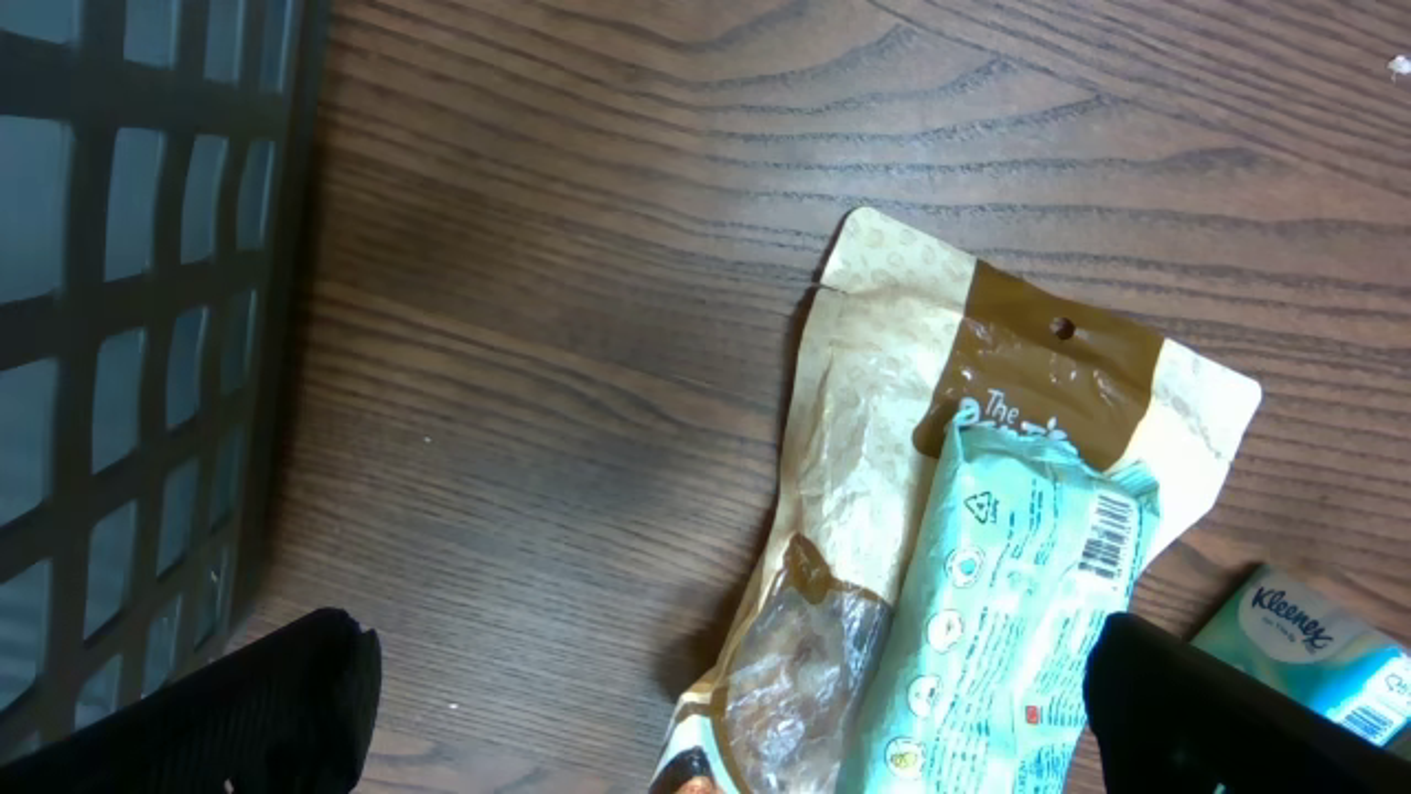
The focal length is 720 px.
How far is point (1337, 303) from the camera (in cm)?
23.1
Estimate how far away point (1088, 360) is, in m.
0.22
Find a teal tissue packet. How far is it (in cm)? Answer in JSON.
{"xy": [1282, 631], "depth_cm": 23.2}
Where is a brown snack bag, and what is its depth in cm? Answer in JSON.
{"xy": [938, 338], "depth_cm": 21.4}
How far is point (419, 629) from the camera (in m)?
0.26
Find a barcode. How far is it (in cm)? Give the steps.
Position in the image: (1114, 514)
Opposite edges: (1099, 574), (1119, 499)
Span in pixels = √((1119 - 1099)² + (574 - 499)²) = 78 px
Real span ≈ 2.3 cm
Distance = focal length × real span / span in pixels = 720 × 2.3 / 78 = 21.2 cm
